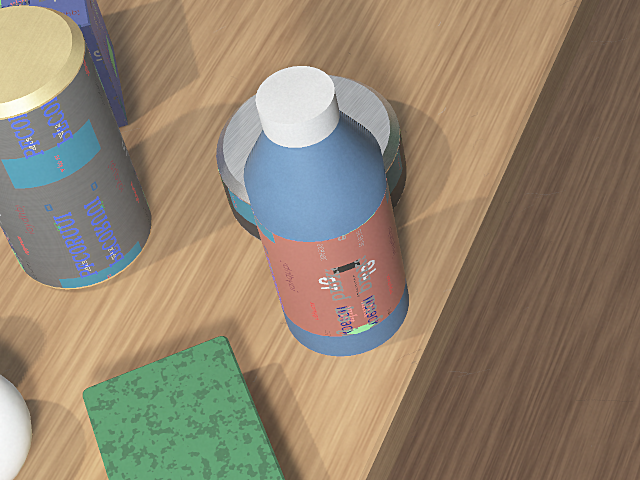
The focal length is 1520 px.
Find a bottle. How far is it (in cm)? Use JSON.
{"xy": [325, 217], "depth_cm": 58.0}
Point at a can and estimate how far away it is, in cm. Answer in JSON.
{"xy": [63, 157], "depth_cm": 63.2}
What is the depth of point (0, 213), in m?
0.664
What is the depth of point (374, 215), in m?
0.596
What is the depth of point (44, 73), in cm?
61.3
